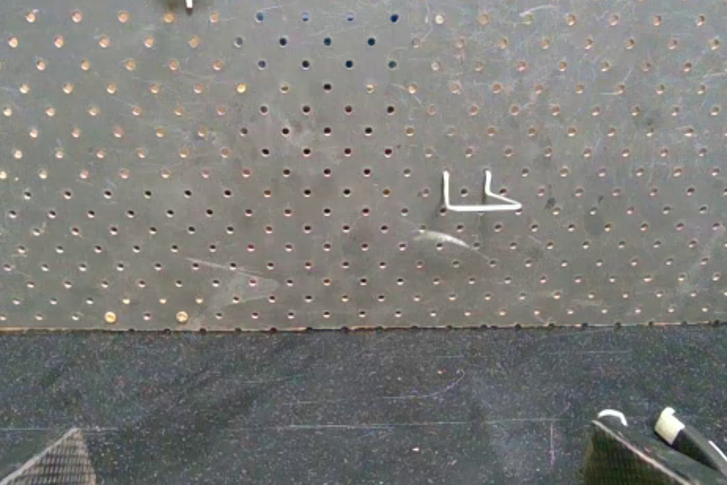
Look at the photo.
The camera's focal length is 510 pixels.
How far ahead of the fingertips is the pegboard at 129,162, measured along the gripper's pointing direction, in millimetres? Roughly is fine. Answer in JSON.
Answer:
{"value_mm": 241}
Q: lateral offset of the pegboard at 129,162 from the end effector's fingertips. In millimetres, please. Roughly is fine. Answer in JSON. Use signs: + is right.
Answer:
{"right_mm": -139}
